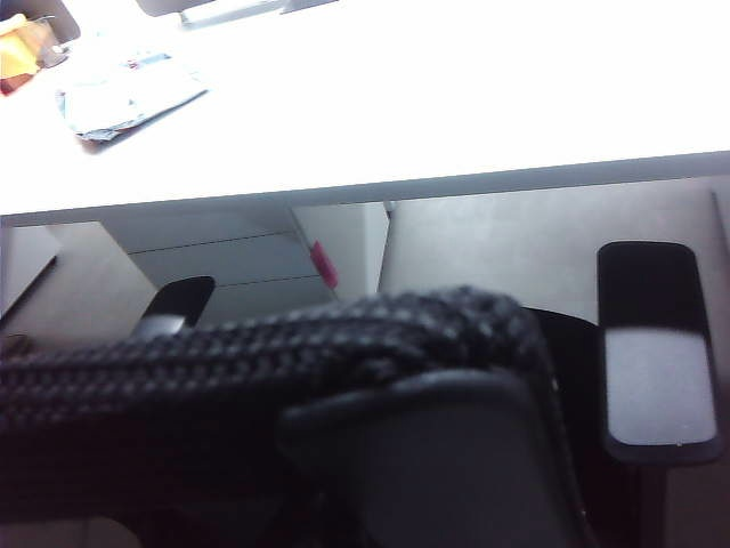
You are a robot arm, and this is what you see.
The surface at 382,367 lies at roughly 7 cm from the camera.
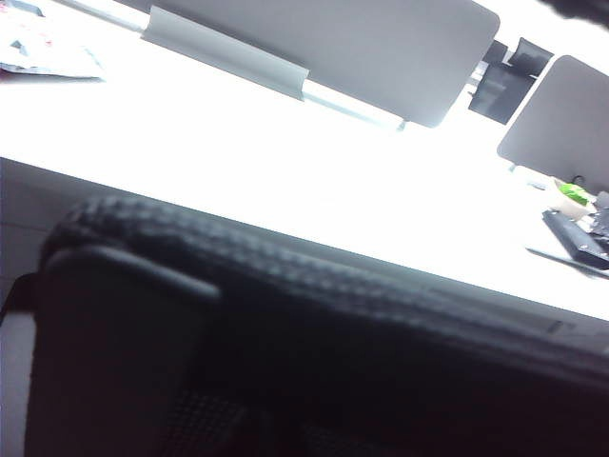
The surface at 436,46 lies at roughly 110 cm from the camera.
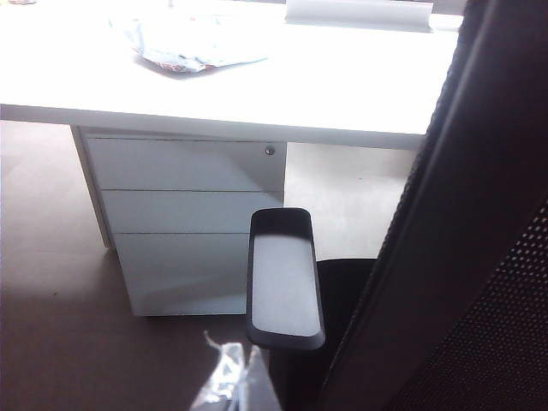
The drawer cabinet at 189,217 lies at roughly 97 cm from the camera.
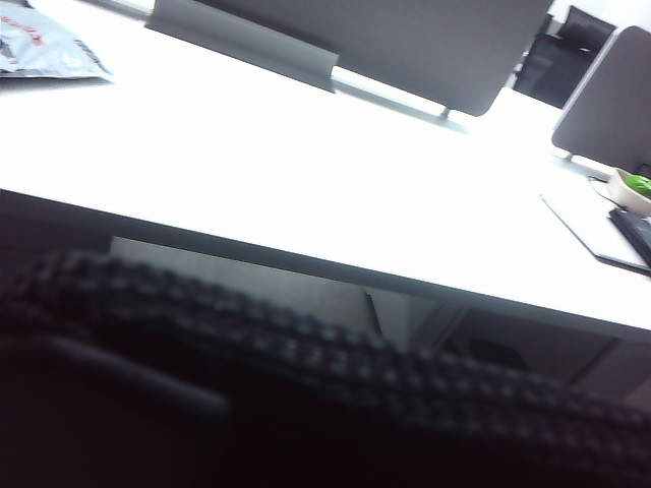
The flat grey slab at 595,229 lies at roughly 91 cm from the camera.
